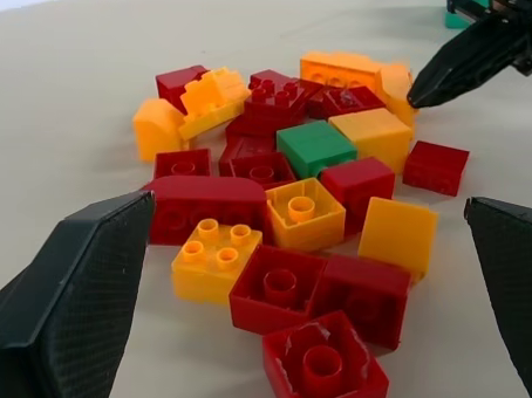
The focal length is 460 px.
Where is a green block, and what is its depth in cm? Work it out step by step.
Location: (314, 145)
Opposite edges: (287, 158), (342, 134)
Size in pixels = √((342 − 287)² + (158 − 134)²) = 60 px
Real size ≈ 3.3 cm
Distance from the camera = focal length × real size ÷ size in pixels = 460 × 3.3 ÷ 60 = 25.3 cm
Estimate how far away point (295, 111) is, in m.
0.290
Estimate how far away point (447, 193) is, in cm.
25.5
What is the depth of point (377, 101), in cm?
29.0
